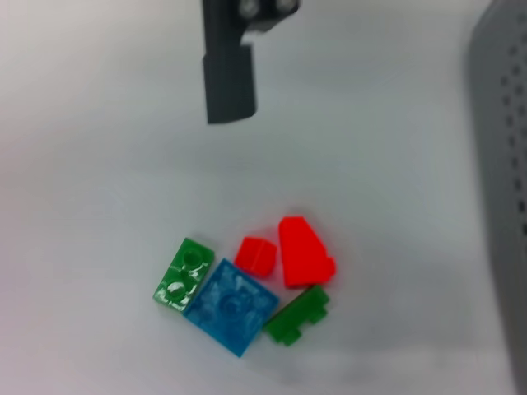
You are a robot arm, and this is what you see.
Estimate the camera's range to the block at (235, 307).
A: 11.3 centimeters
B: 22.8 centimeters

B

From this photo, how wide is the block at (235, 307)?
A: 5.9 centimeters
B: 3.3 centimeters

B

